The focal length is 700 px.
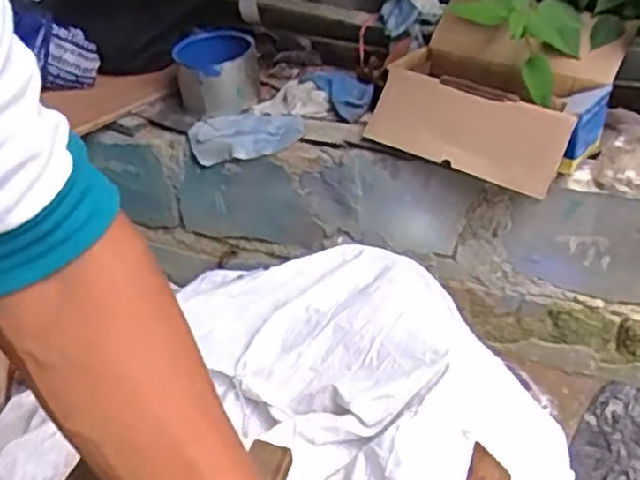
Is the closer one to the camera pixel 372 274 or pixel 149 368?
pixel 149 368

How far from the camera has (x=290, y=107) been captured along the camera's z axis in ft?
4.33

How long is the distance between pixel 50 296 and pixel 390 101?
96.0 centimetres

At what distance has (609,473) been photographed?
1.09 m

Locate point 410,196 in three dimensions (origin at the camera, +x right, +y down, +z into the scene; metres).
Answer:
(0.153, -0.074, 1.189)

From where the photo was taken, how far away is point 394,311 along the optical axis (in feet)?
3.62

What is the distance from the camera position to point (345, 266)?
47.08 inches

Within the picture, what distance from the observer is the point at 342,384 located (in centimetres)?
103.9

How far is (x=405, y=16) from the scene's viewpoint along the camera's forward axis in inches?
49.93

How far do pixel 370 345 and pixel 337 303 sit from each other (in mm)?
98

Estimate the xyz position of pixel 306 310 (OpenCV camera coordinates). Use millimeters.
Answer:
(-22, 118, 1171)

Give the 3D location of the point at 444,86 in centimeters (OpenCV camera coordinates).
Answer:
(20.2, -24.8, 113.3)

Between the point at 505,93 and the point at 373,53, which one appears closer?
the point at 505,93

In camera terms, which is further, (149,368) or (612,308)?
(612,308)

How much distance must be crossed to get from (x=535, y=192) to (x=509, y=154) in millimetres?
70

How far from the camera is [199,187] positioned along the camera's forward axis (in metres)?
1.34

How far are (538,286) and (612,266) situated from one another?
122 mm

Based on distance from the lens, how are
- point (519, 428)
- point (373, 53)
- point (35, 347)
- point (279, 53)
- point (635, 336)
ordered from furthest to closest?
1. point (279, 53)
2. point (373, 53)
3. point (635, 336)
4. point (519, 428)
5. point (35, 347)

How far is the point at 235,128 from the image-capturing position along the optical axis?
1275 mm

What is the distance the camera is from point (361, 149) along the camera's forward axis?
117.8 centimetres

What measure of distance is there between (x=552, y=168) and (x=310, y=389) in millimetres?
495

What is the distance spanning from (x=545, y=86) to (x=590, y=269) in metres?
0.31

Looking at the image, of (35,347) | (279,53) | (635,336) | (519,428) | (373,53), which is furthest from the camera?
(279,53)
